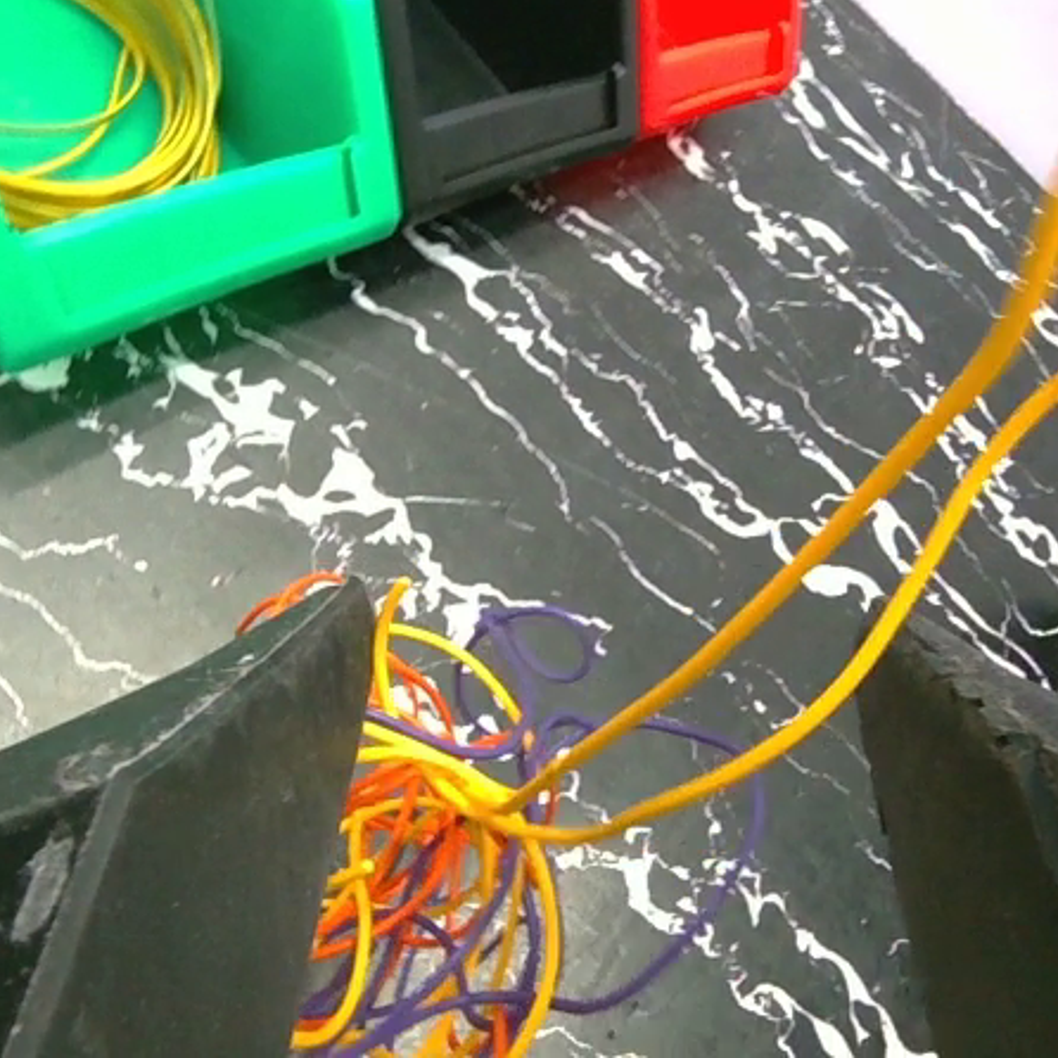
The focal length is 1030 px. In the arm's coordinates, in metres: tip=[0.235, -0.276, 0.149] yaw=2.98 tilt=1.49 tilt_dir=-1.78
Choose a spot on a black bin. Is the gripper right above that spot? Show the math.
Black bin: at (501, 62)
Spot straight below the gripper: (342, 846)
Offset right in the picture ≈ 0.010 m
Offset up in the picture ≈ 0.295 m
Picture right, in the arm's axes = (cos(yaw), sin(yaw)) = (cos(2.98), sin(2.98)) = (-0.987, 0.161)
Picture up, in the arm's axes = (-sin(yaw), cos(yaw)) = (-0.161, -0.987)
Move = offset right · picture right + offset up · picture up = 0.010 · (-0.987, 0.161) + 0.295 · (-0.161, -0.987) = (-0.057, -0.290) m
Goal = tip + move = (0.235, -0.276) + (-0.057, -0.290) = (0.178, -0.566) m
Distance to move = √((-0.057)² + (-0.290)²) = 0.296 m
Lined up (within 0.02 m)? 0.296 ≥ 0.02, so no
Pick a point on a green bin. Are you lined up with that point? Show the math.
Green bin: at (231, 207)
Spot straight below the gripper: (342, 846)
Offset right in the picture ≈ -0.066 m
Offset up in the picture ≈ 0.141 m
Picture right, in the arm's axes = (cos(yaw), sin(yaw)) = (cos(2.98), sin(2.98)) = (-0.987, 0.161)
Picture up, in the arm's axes = (-sin(yaw), cos(yaw)) = (-0.161, -0.987)
Move = offset right · picture right + offset up · picture up = -0.066 · (-0.987, 0.161) + 0.141 · (-0.161, -0.987) = (0.042, -0.150) m
Goal = tip + move = (0.235, -0.276) + (0.042, -0.150) = (0.277, -0.426) m
Distance to move = √(0.042² + (-0.150)²) = 0.156 m
Lined up (within 0.02 m)? 0.156 ≥ 0.02, so no
